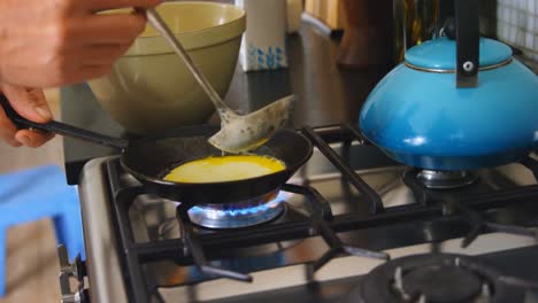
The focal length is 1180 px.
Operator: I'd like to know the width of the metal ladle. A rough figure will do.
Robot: 10 centimetres
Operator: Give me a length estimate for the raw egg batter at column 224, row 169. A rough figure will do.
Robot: 13 centimetres
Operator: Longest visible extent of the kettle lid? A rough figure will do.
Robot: 11 centimetres
